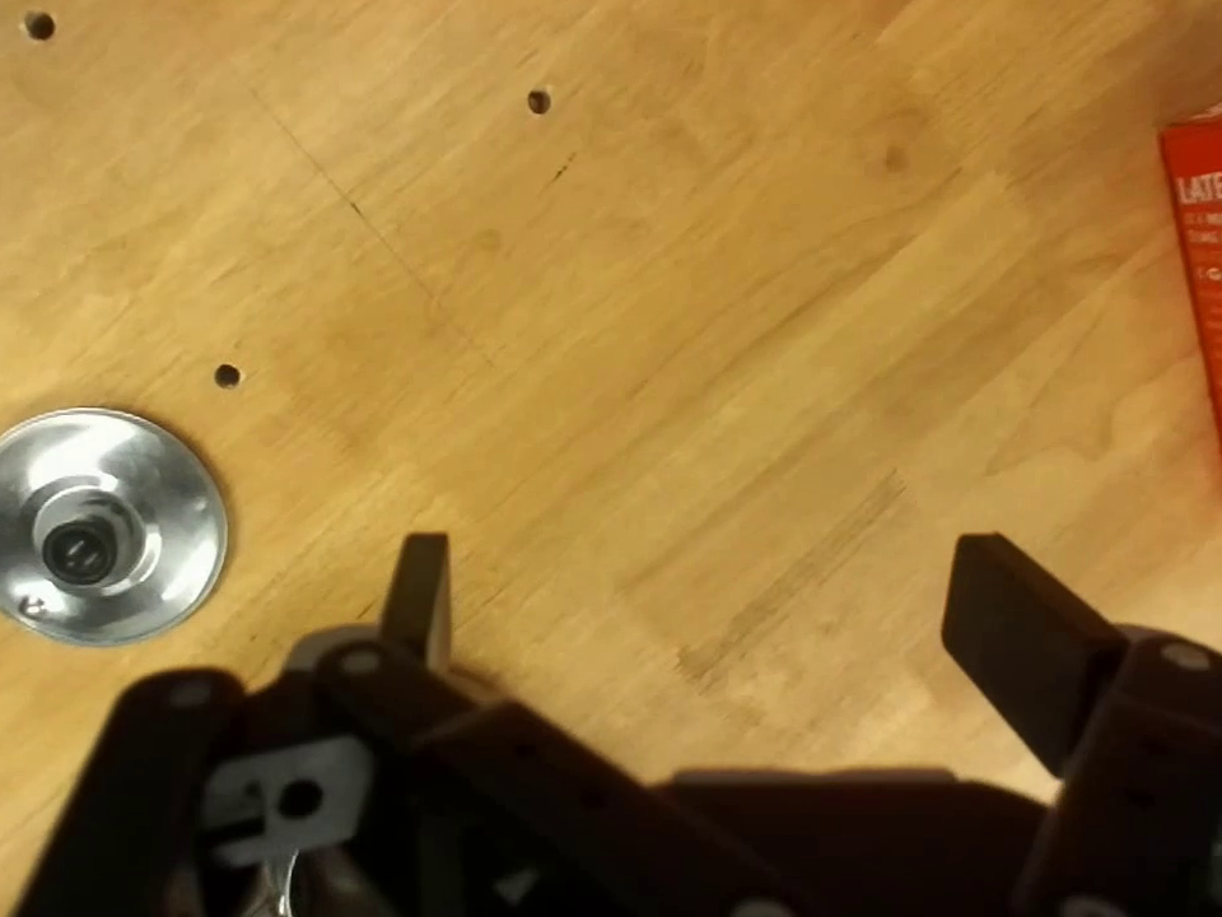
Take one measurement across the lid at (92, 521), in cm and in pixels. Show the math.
Physical span ≈ 9.4 cm
Edges: (92, 409), (92, 646)
Span in pixels = 646 - 409 = 237 px
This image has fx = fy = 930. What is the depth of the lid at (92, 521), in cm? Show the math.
Distance = focal length · physical span / span in pixels = 930 · 9.4 / 237 = 36.9 cm
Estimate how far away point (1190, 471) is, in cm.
45.3
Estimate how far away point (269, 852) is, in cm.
11.2
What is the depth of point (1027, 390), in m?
0.425
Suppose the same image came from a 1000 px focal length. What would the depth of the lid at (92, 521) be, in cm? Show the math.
Distance = focal length · physical span / span in pixels = 1000 · 9.4 / 237 = 39.7 cm
